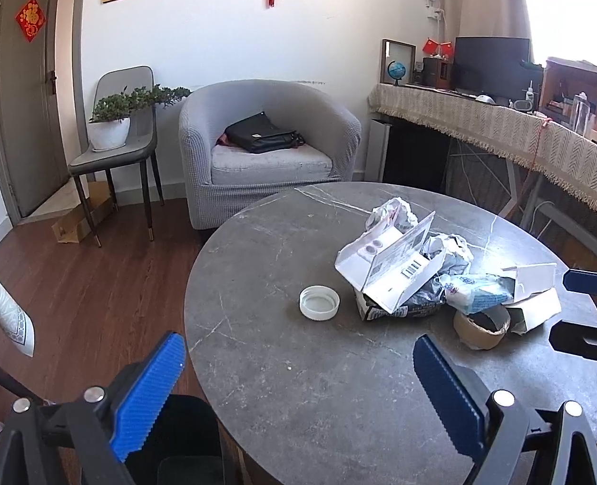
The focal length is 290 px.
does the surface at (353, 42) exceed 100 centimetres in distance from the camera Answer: yes
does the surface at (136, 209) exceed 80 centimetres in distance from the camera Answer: yes
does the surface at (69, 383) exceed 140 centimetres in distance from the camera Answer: no
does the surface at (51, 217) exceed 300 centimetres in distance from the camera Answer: no
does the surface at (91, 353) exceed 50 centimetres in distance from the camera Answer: yes
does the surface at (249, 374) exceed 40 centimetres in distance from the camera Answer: no
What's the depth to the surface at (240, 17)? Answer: 120 centimetres
